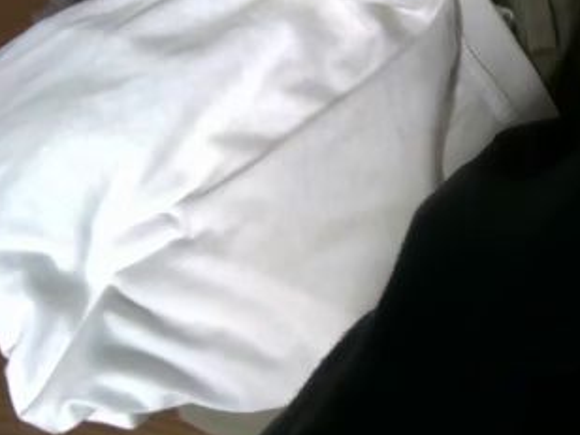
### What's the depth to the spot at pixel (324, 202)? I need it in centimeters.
21.5cm

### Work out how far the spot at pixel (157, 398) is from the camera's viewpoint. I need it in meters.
0.253m

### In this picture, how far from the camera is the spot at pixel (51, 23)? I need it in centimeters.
28.3cm

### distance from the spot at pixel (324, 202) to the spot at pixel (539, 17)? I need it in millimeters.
97mm

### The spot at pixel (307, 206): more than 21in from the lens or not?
No

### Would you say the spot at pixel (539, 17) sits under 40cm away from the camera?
Yes

